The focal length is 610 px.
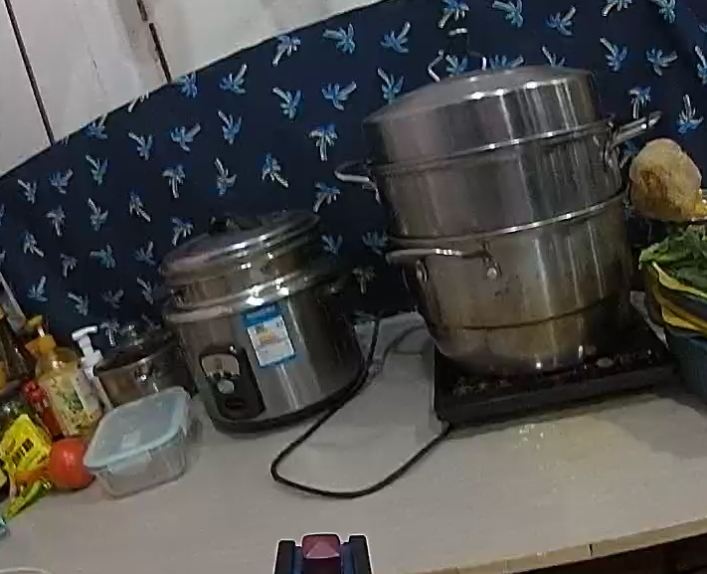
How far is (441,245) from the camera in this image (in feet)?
2.089

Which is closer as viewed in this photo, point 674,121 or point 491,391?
point 491,391

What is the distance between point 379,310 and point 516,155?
1.787ft

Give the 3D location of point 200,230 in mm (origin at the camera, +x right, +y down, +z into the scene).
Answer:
(-265, -104, 1059)

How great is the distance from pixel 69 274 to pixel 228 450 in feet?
1.874

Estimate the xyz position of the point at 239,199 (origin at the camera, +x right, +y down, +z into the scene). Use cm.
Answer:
(-19.0, -15.1, 102.7)

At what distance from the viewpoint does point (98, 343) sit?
3.645 ft

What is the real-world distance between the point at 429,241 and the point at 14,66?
99.7cm

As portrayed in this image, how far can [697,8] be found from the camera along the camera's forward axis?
78.4cm

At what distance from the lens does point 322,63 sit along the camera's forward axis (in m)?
0.937

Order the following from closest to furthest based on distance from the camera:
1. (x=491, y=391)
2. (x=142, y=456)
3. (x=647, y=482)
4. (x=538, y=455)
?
(x=647, y=482), (x=538, y=455), (x=491, y=391), (x=142, y=456)

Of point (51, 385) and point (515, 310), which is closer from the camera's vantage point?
point (515, 310)

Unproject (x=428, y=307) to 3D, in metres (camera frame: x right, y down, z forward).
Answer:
(0.086, 0.023, 0.709)

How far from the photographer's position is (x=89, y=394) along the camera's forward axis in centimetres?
98.1

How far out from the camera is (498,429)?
0.662m

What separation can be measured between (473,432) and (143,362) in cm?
57.3

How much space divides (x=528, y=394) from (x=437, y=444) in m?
0.118

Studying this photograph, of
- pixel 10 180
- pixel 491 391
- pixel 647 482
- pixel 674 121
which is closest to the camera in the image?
pixel 647 482

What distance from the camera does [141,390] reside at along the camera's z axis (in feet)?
3.209

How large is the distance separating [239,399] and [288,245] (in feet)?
0.691

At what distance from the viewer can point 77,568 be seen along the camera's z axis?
0.610 metres

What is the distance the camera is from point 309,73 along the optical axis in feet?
3.096

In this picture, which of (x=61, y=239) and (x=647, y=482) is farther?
(x=61, y=239)
